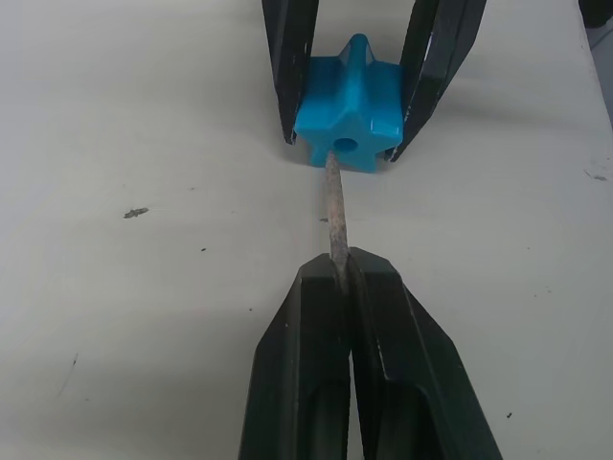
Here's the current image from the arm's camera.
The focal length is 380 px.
**Tell me how far into the scene the blue star block at (347, 104) sits, measured from the camera. I need it in m.**
0.101

**Between the spot at (606, 198) and the blue star block at (347, 104), how far is it? I need it in m.**
0.097

**Camera distance of the spot at (606, 198)? I need it in m.**
0.126

**What's the 3D distance the spot at (196, 279) to the spot at (399, 227)? I need it in m.**
0.062

**distance from camera to the spot at (405, 205)? I need it in m.**
0.120

**distance from camera to the spot at (479, 145)? I need it in m.**
0.131

